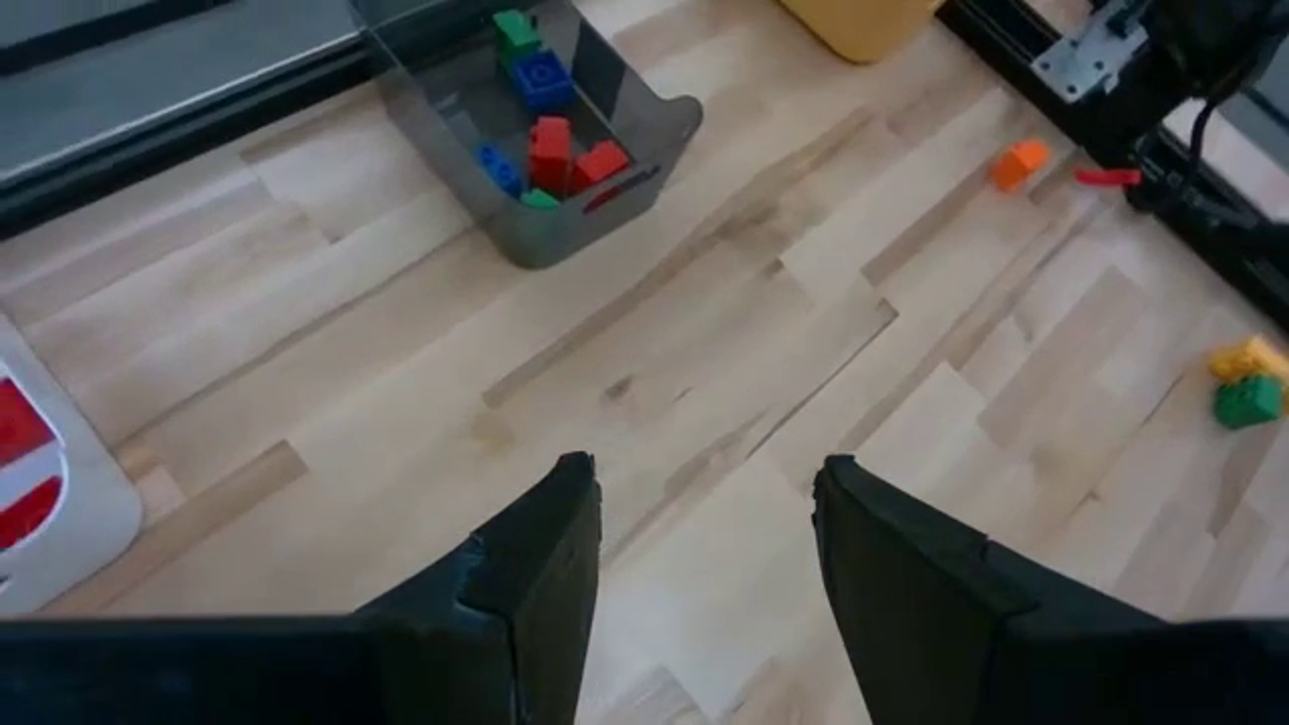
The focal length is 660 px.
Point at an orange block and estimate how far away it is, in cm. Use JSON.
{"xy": [1022, 160], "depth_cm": 51.6}
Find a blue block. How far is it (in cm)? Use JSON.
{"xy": [544, 83], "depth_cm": 44.4}
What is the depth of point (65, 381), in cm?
33.9
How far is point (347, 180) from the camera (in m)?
0.41
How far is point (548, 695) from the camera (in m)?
0.07
